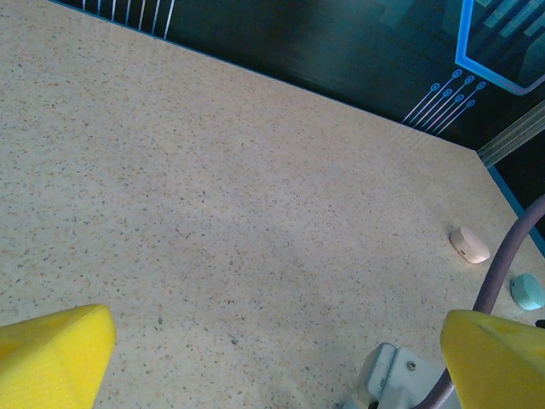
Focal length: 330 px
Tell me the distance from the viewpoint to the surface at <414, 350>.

36.2 cm

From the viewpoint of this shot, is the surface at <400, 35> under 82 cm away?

yep

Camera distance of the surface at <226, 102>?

46.6 cm

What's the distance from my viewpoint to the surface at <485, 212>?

63.2 cm

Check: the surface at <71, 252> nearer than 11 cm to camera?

nope

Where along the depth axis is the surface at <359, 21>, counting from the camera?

53.1 cm

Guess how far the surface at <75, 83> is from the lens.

36.4 cm

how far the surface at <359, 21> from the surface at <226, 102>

26.3 cm

